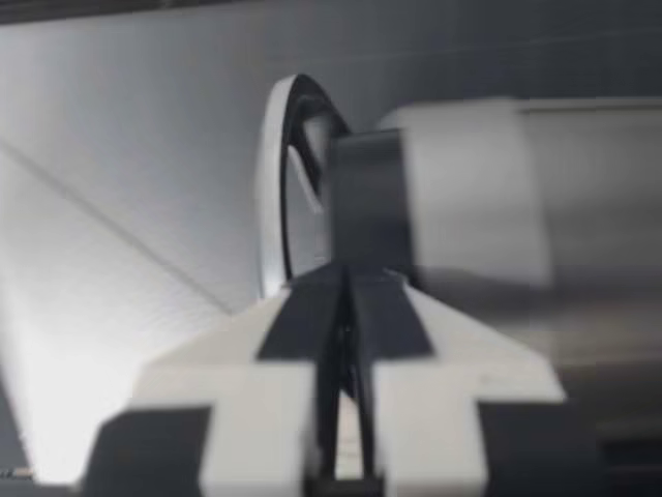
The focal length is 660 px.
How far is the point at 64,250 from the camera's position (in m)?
0.447

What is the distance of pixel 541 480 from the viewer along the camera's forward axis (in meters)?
0.053

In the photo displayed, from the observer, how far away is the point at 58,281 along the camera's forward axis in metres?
0.452

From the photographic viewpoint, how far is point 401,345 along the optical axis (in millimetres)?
75

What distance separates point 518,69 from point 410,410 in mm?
362

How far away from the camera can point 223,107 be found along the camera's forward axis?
0.411m

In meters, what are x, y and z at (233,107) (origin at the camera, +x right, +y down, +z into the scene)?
(-0.074, -0.086, 0.411)

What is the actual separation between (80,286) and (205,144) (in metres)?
0.135

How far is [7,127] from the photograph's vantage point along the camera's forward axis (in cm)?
42.9

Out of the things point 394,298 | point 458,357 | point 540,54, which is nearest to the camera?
point 458,357

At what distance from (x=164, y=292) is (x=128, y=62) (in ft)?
0.496

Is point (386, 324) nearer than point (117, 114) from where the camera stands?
Yes

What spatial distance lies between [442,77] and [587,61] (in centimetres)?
8.4

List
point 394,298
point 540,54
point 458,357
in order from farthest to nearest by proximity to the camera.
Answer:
1. point 540,54
2. point 394,298
3. point 458,357

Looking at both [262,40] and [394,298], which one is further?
[262,40]

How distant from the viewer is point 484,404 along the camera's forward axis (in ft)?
0.201

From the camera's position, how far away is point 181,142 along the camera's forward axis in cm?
42.1

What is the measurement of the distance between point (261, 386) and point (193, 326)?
40.4 centimetres

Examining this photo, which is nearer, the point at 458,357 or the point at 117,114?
the point at 458,357

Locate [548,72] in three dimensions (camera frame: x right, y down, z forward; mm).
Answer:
(116, -101, 388)

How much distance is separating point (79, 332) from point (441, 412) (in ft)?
1.479

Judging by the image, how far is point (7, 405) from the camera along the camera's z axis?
48.6 centimetres

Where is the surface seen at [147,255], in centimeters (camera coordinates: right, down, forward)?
(-13.7, 0.7, 44.2)
